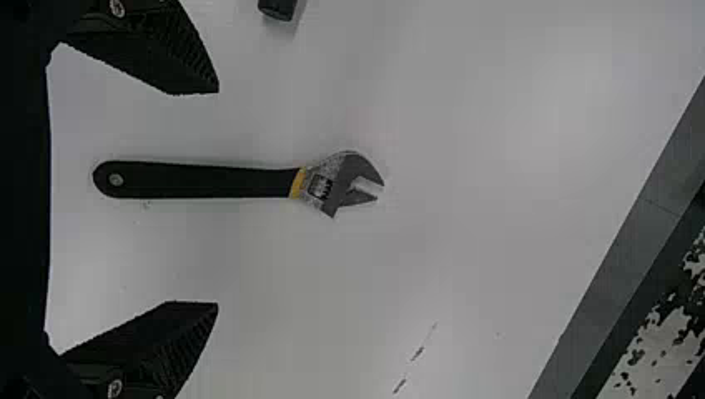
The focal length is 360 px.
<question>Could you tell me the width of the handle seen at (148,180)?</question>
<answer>Approx. 0.8 inches</answer>
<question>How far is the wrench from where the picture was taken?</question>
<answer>Approx. 10.1 inches</answer>
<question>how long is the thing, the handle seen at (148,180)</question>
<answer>Approx. 5.1 inches</answer>
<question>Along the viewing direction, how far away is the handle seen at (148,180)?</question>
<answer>Approx. 9.4 inches</answer>
